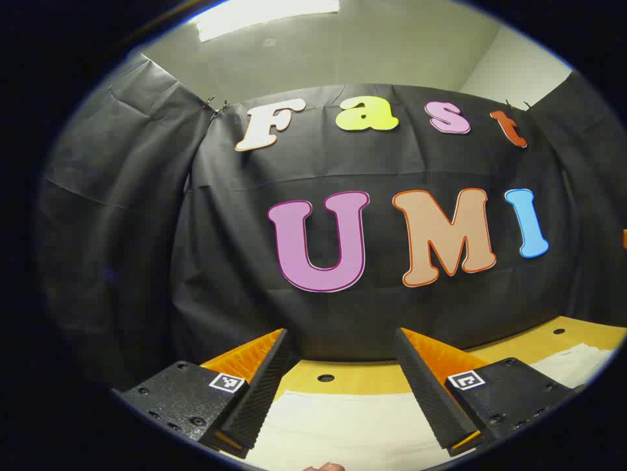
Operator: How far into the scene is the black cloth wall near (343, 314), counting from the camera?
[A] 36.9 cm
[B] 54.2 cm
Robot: B
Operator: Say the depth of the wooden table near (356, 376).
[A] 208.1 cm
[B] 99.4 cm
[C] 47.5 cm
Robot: C
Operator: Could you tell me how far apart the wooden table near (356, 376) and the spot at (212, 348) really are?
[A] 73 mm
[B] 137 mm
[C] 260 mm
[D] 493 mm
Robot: D
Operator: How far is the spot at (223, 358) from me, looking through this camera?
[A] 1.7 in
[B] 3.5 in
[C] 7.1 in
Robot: B
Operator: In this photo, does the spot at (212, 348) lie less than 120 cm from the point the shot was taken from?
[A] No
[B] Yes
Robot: B
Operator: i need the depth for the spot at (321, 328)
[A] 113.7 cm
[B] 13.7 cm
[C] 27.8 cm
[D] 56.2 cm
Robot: D
